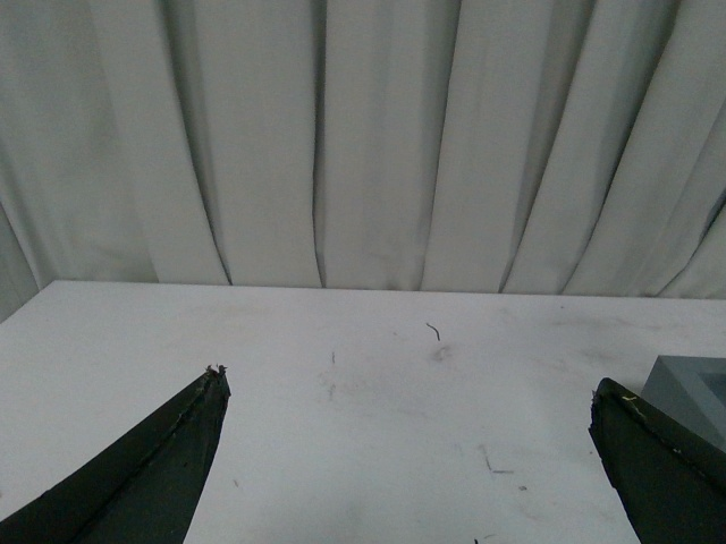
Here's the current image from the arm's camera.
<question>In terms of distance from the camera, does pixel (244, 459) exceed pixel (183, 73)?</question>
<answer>No</answer>
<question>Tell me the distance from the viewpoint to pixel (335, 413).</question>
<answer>43.2cm</answer>
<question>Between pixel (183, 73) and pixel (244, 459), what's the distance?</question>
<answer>37.4cm</answer>
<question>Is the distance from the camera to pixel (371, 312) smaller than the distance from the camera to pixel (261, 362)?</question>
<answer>No</answer>
